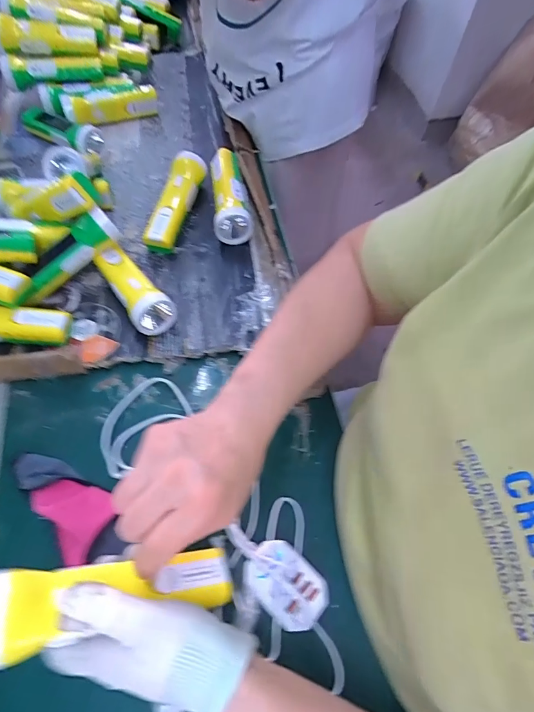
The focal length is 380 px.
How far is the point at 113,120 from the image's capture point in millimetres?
723

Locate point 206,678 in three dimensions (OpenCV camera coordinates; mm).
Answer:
(-37, 192, 217)

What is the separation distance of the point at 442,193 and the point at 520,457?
0.215m

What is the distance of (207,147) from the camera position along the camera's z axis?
67.5cm

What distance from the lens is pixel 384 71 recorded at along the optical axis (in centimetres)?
205.7

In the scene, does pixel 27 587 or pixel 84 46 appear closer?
pixel 27 587

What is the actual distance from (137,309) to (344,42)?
52.6 cm

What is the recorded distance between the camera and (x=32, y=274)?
18.83 inches

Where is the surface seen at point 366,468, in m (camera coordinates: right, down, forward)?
(0.083, 0.096, 0.324)

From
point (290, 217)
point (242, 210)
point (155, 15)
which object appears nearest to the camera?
point (242, 210)

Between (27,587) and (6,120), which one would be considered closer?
(27,587)

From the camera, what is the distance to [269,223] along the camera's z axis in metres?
0.567

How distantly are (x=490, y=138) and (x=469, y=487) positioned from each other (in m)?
1.952

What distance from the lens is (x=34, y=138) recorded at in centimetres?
66.9

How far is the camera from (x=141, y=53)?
0.747 meters

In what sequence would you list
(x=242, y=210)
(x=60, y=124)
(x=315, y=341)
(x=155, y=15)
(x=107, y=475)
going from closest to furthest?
(x=315, y=341) → (x=107, y=475) → (x=242, y=210) → (x=60, y=124) → (x=155, y=15)

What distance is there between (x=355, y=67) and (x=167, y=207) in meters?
0.457

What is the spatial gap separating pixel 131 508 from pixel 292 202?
161.4cm

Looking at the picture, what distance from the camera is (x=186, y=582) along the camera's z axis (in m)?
0.276

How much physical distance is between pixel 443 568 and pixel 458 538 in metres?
0.022

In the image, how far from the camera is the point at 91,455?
409 millimetres

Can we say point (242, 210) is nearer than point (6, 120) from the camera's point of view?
Yes

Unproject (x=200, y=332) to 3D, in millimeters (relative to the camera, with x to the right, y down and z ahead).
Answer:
(-88, -29, 489)
